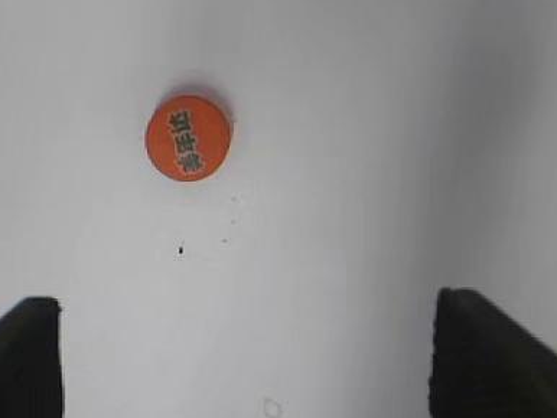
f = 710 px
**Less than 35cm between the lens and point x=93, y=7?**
Yes.

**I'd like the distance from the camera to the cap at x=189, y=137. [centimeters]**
Looks like 23.7cm.

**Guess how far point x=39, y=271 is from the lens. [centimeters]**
Point x=39, y=271 sits about 26.2cm away.

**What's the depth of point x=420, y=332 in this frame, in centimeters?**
Estimated at 26.8cm.

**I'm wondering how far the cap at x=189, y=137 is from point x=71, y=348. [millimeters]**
I'd say 97mm.

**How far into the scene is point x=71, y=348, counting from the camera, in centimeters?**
About 26.9cm.

